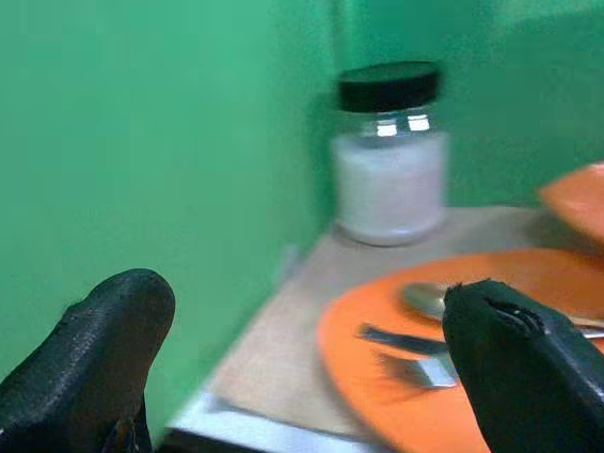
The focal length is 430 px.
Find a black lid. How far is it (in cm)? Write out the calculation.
Position in the image: (412, 79)
Edge pixels: (339, 93), (438, 80)
Size in the image = sqrt((438 - 339)^2 + (93 - 80)^2) = 100 px
Physical size ≈ 8.5 cm
Distance = focal length * physical size / size in the image = 430 * 8.5 / 100 = 36.5 cm
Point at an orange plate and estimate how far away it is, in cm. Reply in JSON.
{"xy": [369, 392], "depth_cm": 26.7}
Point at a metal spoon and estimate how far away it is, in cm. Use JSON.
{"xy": [424, 298], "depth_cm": 33.0}
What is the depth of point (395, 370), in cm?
28.4
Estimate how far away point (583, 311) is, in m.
0.301
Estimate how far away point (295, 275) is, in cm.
41.0
